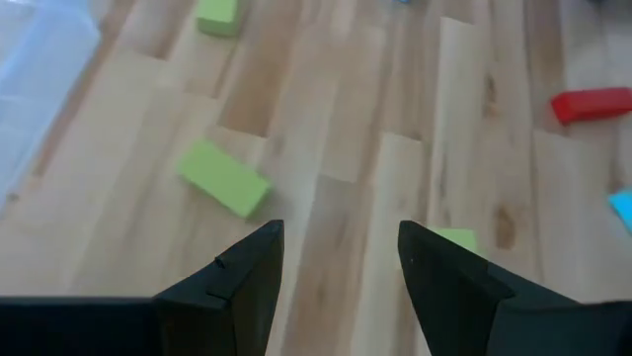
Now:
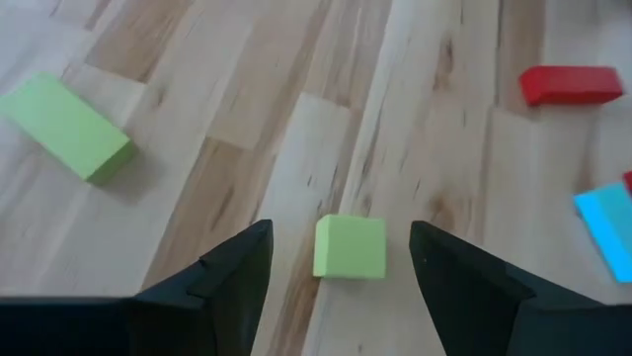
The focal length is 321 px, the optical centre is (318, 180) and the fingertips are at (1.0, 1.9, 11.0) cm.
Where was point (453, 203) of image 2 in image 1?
[512, 211]
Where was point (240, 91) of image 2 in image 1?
[337, 135]
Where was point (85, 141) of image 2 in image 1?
[239, 189]
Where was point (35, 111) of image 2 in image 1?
[198, 168]
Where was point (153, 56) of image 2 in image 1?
[267, 114]
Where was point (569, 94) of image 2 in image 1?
[593, 112]
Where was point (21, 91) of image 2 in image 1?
[185, 154]
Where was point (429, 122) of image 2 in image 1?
[483, 145]
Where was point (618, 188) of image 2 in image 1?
out of view
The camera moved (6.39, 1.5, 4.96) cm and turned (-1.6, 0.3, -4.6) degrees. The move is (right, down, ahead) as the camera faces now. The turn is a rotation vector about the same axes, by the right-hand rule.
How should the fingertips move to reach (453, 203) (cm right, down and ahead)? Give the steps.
Match in image 1: (512, 211)
Lens distortion: small
With the camera's turn undone = (512, 211) rotated by (1.6, -0.3, 4.6) degrees = (506, 217)
Shift in x = 506 − 453 = 53 px
Pixels from centre = 506 − 318 = 188 px
Depth = (focal length × move right − pixels from centre × move ahead) ÷ shift = (321 × 6.39 − 188 × 4.96) ÷ 53 = (2051.19 − 932.48) ÷ 53 = 1118.71 ÷ 53 = 21.1 cm
Right of the camera = (x − centre x) × depth ÷ focal length = (453 − 318) × 21.1 ÷ 321 = 8.9 cm
Down from the camera = (y − centre y) × depth ÷ focal length = (203 − 180) × 21.1 ÷ 321 = 1.5 cm
From the fingertips = (right, down, depth) − fingertips = (8.9, 1.5, 21.1) − (1.0, 1.9, 11.0) = (7.9, -0.4, 10.1) cm
Would closing now pinch that exact spot? no
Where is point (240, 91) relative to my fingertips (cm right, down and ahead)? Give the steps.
Match in image 1: (337, 135)
Lens distortion: small
With the camera's turn undone = (337, 135) rotated by (1.6, -0.3, 4.6) degrees = (339, 127)
Shift in x = 339 − 240 = 99 px
Pixels from centre = 339 − 318 = 21 px
Depth = (focal length × move right − pixels from centre × move ahead) ÷ shift = (321 × 6.39 − 21 × 4.96) ÷ 99 = (2051.19 − 104.16) ÷ 99 = 1947.03 ÷ 99 = 19.7 cm
Right of the camera = (x − centre x) × depth ÷ focal length = (240 − 318) × 19.7 ÷ 321 = -4.8 cm
Down from the camera = (y − centre y) × depth ÷ focal length = (91 − 180) × 19.7 ÷ 321 = -5.5 cm
From the fingertips = (right, down, depth) − fingertips = (-4.8, -5.5, 19.7) − (1.0, 1.9, 11.0) = (-5.8, -7.4, 8.7) cm
Would closing now pinch that exact spot? no
